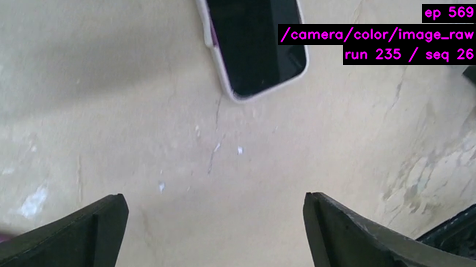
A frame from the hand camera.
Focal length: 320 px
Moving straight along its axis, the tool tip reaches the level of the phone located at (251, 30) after 131 millimeters.
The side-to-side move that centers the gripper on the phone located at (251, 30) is 21 millimeters to the right.
